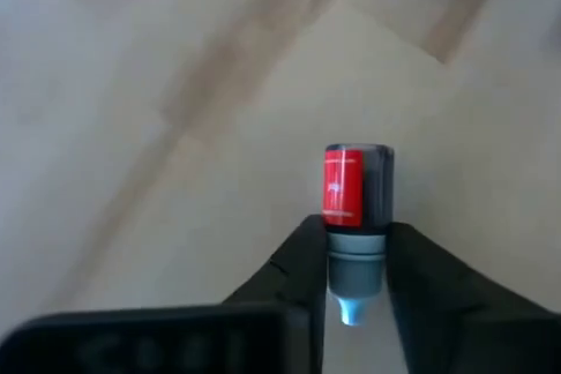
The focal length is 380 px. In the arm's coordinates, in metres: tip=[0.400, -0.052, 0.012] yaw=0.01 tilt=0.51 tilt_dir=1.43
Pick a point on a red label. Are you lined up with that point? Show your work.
Red label: at (358, 187)
Where the gripper would land: (363, 237)
Gap right in the picture ~ -0.004 m
Gap up in the picture ~ 0.012 m
Picture right, in the arm's axes = (cos(yaw), sin(yaw)) = (cos(0.01), sin(0.01)) = (1.000, 0.010)
Picture up, in the arm's axes = (-sin(yaw), cos(yaw)) = (-0.010, 1.000)
Move = gap right * picture right + gap up * picture up = -0.004 * (1.000, 0.010) + 0.012 * (-0.010, 1.000) = (-0.004, 0.012) m
Goal = tip + move = (0.400, -0.052) + (-0.004, 0.012) = (0.396, -0.040) m
Distance to move = sqrt((-0.004)**2 + 0.012**2) = 0.013 m
Lined up (within 0.02 m)? 0.013 < 0.02, so yes
